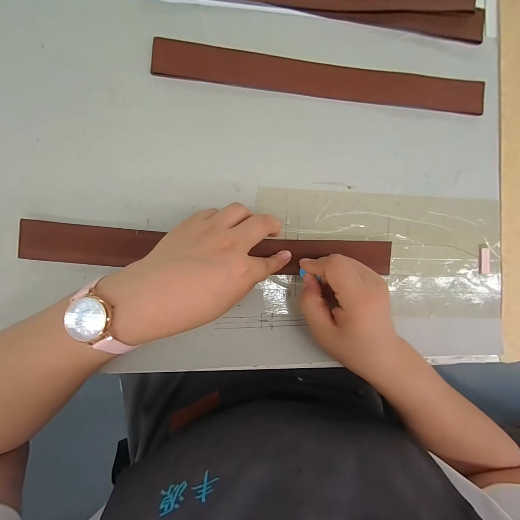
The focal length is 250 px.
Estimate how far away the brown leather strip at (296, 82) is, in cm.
27.2
